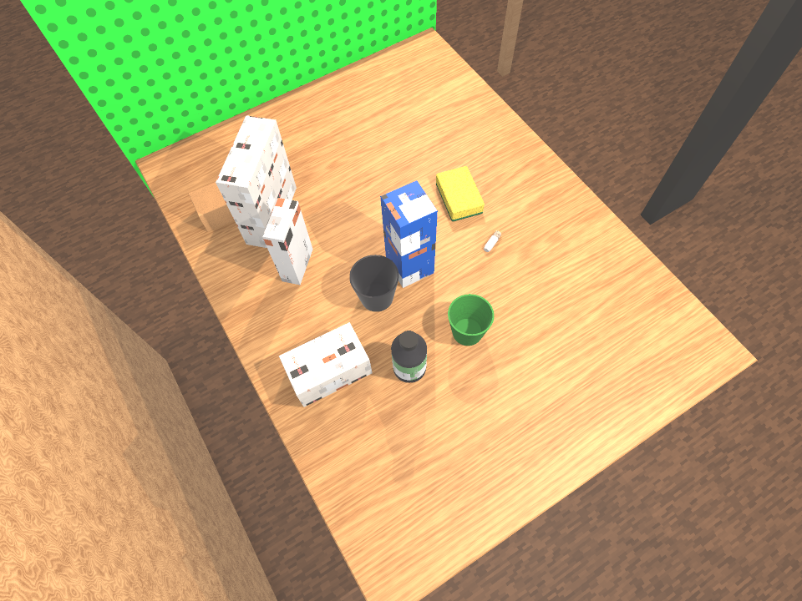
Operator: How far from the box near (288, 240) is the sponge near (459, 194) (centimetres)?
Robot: 37.0 cm
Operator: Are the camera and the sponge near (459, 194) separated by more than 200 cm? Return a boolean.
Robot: false
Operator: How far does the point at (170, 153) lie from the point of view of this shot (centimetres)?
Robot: 125.5 cm
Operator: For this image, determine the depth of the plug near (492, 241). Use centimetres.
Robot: 111.5 cm
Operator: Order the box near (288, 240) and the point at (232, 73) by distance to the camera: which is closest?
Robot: the box near (288, 240)
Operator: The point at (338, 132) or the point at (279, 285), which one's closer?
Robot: the point at (279, 285)
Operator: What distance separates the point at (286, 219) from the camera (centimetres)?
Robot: 97.3 cm
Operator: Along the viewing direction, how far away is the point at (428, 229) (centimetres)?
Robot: 95.5 cm
